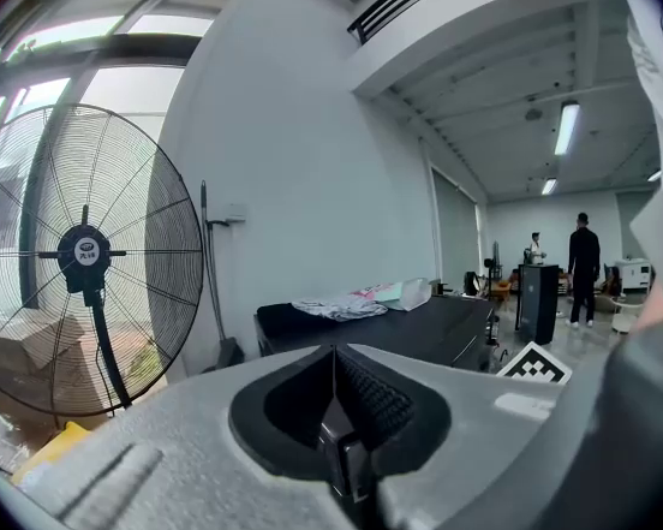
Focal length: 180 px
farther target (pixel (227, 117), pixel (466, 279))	pixel (466, 279)
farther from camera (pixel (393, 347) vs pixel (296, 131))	pixel (296, 131)
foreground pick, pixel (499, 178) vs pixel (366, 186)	pixel (366, 186)
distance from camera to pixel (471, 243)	3.50 m
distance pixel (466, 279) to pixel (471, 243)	0.98 m
